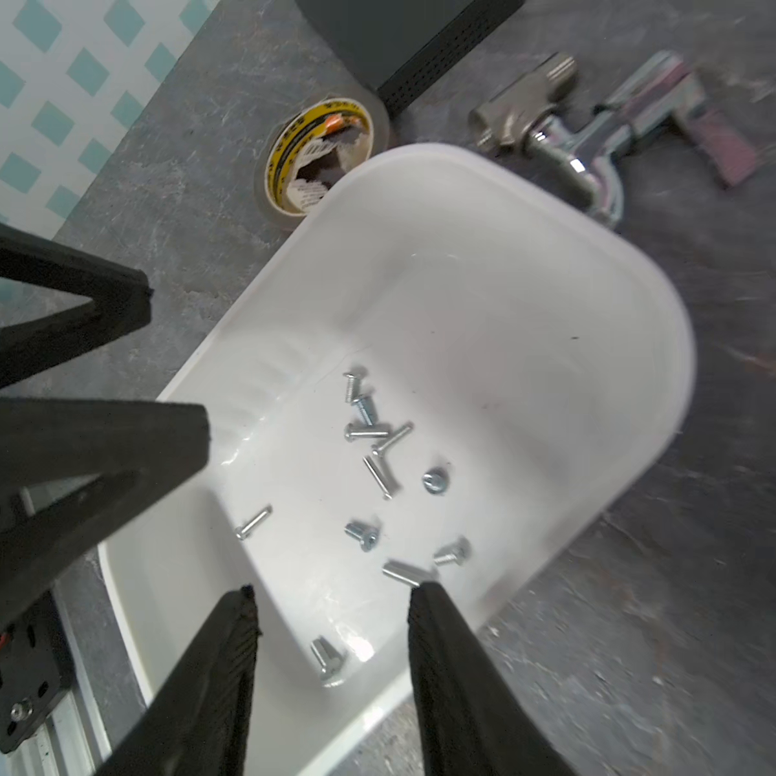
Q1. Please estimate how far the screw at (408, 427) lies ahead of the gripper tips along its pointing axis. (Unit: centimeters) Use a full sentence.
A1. Measured along the approach axis, the fingertips are short of the screw at (408, 427) by 13.0 centimeters.

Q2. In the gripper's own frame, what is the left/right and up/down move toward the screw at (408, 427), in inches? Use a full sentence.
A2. The in-plane displacement from the gripper axis to the screw at (408, 427) amounts to 1.5 inches right and 1.4 inches down.

